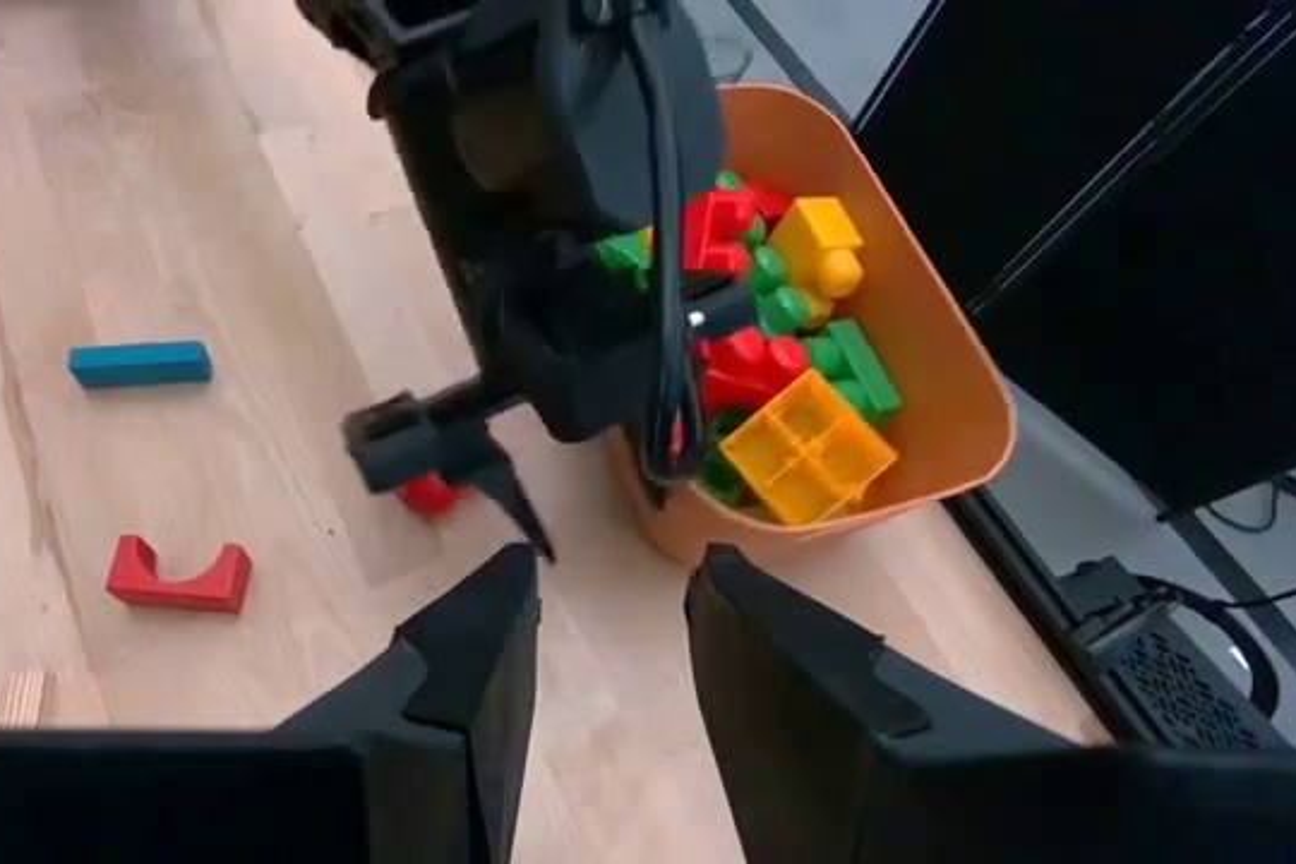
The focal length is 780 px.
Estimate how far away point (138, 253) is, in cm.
50.4
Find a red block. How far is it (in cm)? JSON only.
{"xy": [214, 591], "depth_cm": 38.8}
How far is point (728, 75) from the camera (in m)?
1.963
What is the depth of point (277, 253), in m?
0.518
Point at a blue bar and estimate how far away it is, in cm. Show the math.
Position in the image: (145, 363)
Edges: (70, 368), (209, 361)
Span in the image = sqrt((209 - 70)**2 + (368 - 361)**2) = 139 px
True span ~ 7.6 cm
Depth = focal length * true span / span in the image = 780 * 7.6 / 139 = 42.6 cm
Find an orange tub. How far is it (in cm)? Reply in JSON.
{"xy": [951, 433], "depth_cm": 42.6}
